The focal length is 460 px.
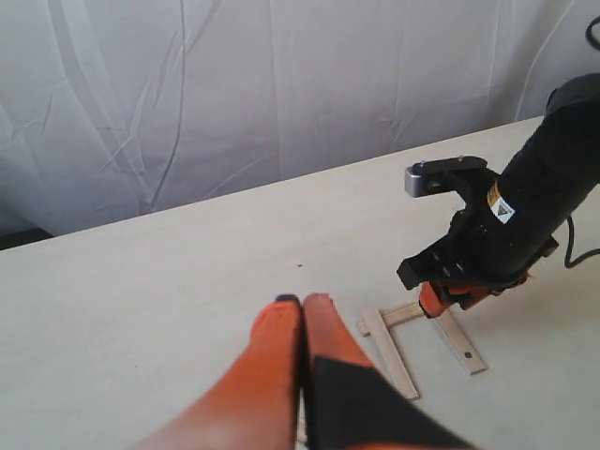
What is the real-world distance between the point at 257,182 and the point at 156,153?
0.667 feet

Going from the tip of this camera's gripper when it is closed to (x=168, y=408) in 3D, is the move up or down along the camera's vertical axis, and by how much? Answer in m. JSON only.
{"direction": "down", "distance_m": 0.163}

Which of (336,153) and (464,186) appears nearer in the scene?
(464,186)

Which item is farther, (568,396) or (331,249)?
(331,249)

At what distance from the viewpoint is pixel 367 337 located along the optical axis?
509 mm

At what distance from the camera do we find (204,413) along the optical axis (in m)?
0.067

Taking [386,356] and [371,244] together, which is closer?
[386,356]

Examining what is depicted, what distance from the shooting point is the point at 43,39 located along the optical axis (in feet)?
2.063

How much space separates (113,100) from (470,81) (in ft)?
2.261

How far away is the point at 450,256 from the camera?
16.57 inches

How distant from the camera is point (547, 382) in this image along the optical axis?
466mm

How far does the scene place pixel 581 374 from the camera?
0.472 metres

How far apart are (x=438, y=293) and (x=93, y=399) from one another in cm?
35.2

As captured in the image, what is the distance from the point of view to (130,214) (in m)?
0.843

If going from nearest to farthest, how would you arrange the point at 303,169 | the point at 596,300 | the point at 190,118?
the point at 596,300 < the point at 190,118 < the point at 303,169

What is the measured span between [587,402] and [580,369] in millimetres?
38

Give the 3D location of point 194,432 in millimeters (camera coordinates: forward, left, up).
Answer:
(61, 14, -30)

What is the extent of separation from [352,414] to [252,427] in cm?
1.5

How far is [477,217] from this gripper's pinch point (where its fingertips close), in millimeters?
311

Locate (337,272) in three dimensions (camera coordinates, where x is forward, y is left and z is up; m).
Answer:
(0.591, -0.049, -0.088)

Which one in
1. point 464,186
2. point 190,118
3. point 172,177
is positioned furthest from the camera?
point 172,177

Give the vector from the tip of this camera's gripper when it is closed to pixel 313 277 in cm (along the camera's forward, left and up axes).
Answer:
(46.6, -1.7, -6.1)

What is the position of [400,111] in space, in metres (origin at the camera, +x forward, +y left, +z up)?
(0.934, -0.206, 0.188)

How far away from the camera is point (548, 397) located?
1.482 feet

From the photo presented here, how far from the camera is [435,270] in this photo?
427mm

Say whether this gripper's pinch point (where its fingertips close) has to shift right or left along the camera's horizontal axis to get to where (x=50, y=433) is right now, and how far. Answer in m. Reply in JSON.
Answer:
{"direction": "left", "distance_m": 0.229}

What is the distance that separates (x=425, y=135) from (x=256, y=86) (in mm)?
409
